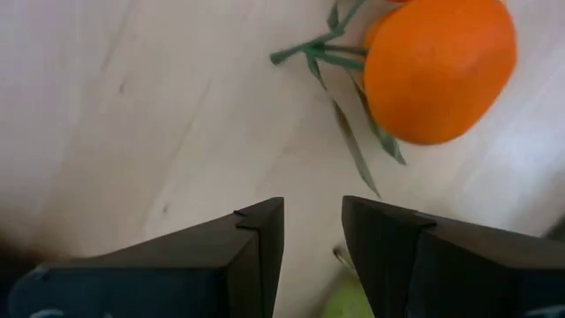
**Question:** Let me know the depth of the spot at pixel (42,161). Roughly is fine. Reply in plain English.
**Answer:** Around 147 millimeters.

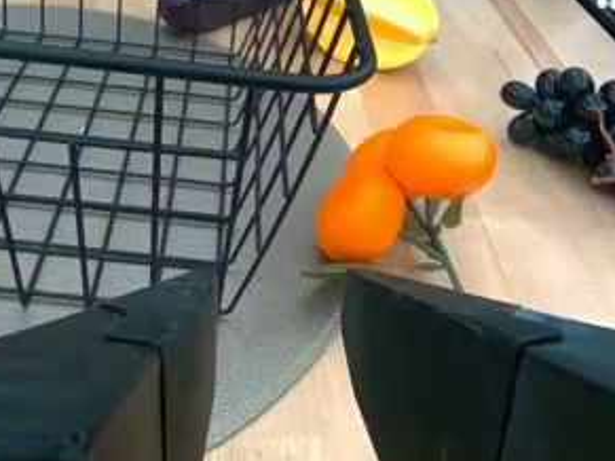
**Question:** Let me know the depth of the spot at pixel (457,434). Roughly is fine. Reply in plain English.
**Answer:** Around 74 millimeters.

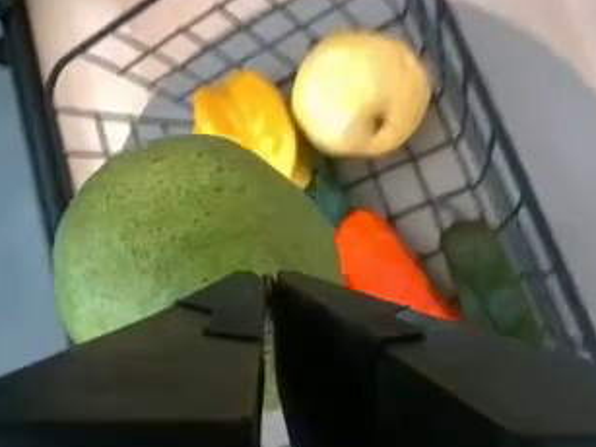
**Question:** Let me know the depth of the spot at pixel (150,339). Roughly is fine. Reply in plain English.
**Answer:** Around 62 millimeters.

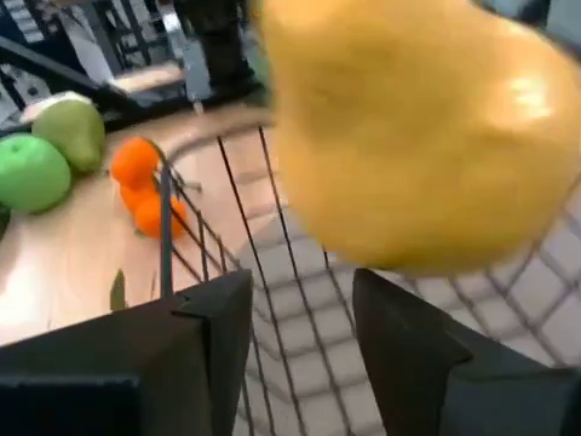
**Question:** Let me know the depth of the spot at pixel (380,237). Roughly is fine. Reply in plain English.
**Answer:** Around 92 millimeters.

